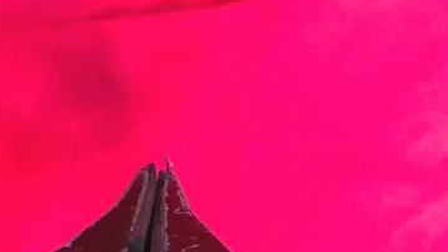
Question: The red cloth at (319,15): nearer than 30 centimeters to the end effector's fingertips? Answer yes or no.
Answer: Yes.

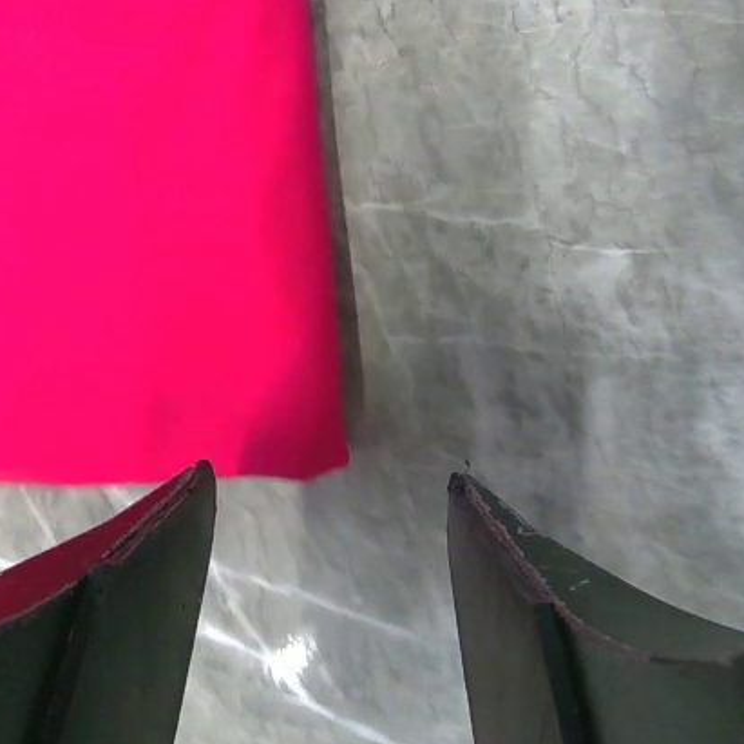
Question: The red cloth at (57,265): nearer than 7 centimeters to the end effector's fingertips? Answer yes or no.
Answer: No.

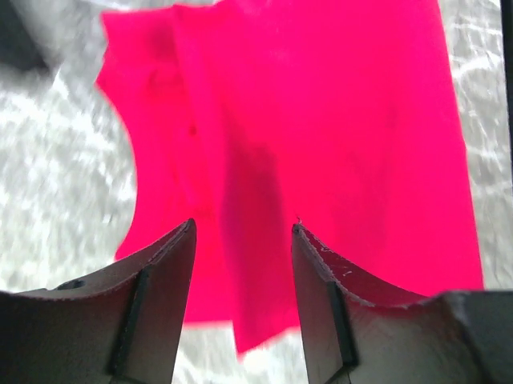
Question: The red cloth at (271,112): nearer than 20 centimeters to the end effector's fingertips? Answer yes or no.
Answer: Yes.

